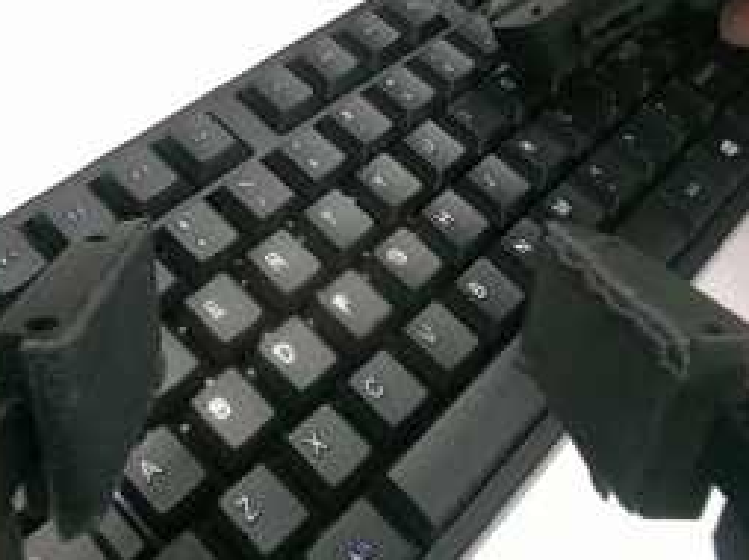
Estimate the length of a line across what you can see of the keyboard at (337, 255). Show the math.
Real size ≈ 13.1 cm
Endpoints: (232, 80), (494, 514)
Apparent size = √((494 - 232)² + (514 - 80)²) = 507 px
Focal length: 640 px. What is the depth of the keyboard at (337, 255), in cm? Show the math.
Depth = focal length · real size / apparent size = 640 · 13.1 / 507 = 16.5 cm
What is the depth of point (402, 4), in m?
0.197
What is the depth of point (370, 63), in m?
0.187
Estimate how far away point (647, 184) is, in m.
0.181
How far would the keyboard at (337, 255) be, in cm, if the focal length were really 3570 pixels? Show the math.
Depth = focal length · real size / apparent size = 3570 · 13.1 / 507 = 92.2 cm
